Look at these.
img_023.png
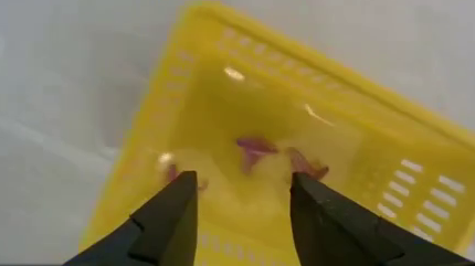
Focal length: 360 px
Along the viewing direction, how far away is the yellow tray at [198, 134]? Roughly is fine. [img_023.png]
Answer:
Relative to the camera, the yellow tray at [198, 134] sits at a depth of 194 mm.
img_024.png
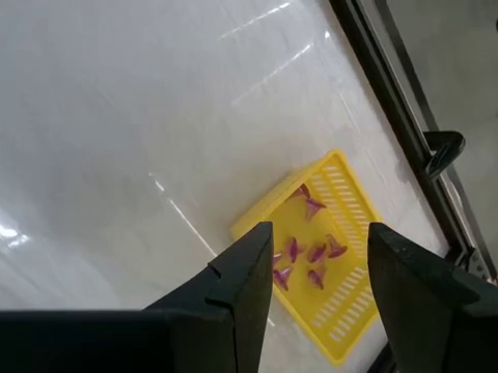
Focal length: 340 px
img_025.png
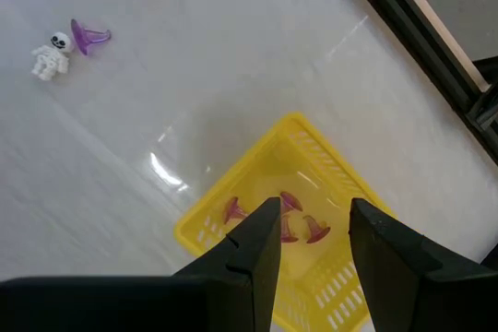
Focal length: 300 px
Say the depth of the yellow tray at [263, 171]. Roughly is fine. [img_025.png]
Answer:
The z-distance from the camera to the yellow tray at [263, 171] is 249 mm.
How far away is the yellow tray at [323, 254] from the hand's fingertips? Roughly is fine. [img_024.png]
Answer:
The yellow tray at [323, 254] is located 233 mm from the end effector's fingertips.
